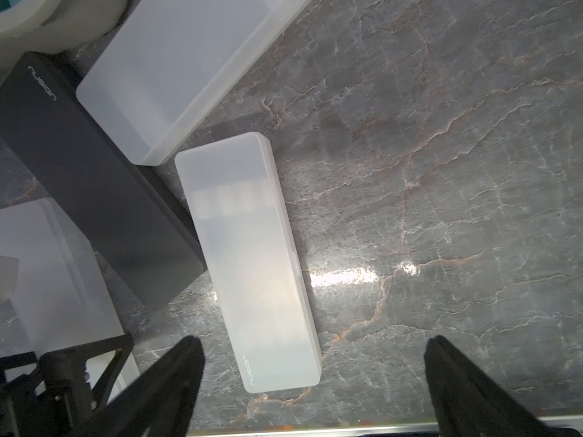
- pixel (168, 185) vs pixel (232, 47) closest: pixel (232, 47)
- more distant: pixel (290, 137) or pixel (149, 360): pixel (149, 360)
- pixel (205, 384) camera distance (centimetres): 25.5
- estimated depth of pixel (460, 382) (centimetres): 7.1
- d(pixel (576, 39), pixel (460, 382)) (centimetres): 22.4
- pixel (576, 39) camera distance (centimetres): 14.7
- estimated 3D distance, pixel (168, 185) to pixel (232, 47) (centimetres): 11.7
